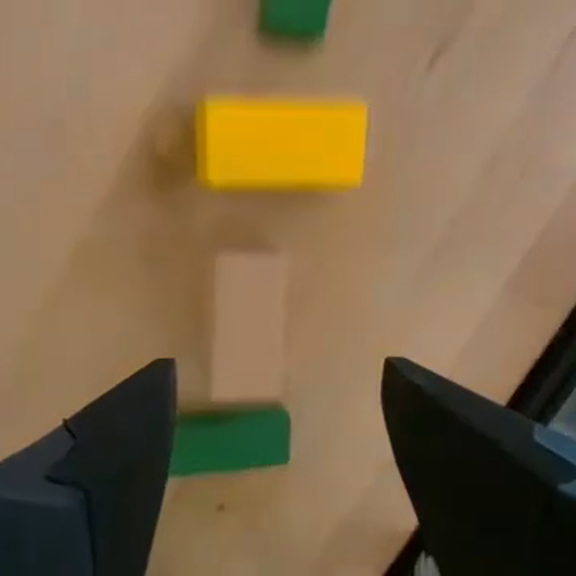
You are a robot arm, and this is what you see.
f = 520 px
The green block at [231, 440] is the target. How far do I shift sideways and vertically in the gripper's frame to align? left 7 millimetres, down 103 millimetres
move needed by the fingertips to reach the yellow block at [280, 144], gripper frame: right 12 millimetres, up 41 millimetres, forward 114 millimetres
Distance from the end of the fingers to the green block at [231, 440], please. 160 millimetres
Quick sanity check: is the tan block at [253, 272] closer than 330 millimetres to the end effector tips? yes
